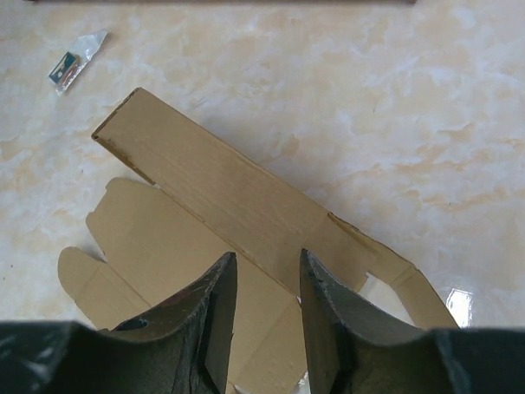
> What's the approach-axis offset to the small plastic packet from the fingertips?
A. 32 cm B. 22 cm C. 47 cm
A.
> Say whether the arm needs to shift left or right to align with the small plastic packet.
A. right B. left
B.
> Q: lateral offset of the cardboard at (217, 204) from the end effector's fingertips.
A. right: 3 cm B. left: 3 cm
B.
